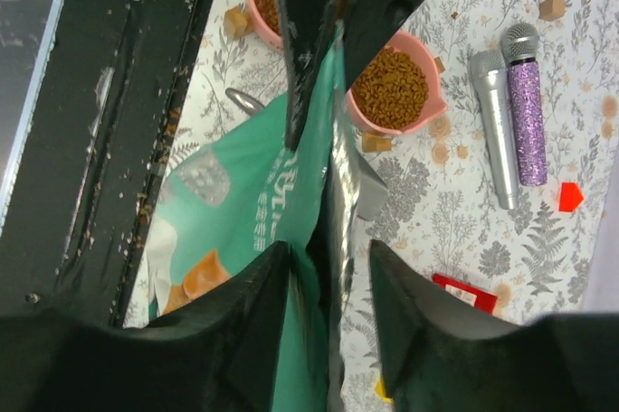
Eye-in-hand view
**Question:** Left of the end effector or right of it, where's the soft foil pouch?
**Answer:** left

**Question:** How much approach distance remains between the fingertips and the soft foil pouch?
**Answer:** About 0.058 m.

